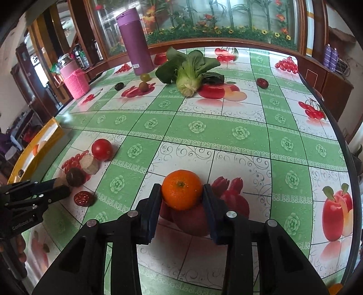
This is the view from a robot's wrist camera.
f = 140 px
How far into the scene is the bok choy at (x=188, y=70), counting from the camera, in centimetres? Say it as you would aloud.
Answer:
twenty-two centimetres
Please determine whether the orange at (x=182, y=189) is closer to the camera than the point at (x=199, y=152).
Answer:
yes
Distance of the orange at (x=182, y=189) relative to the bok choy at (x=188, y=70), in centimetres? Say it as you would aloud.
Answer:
twenty-one centimetres
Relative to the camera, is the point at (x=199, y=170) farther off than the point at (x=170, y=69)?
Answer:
no
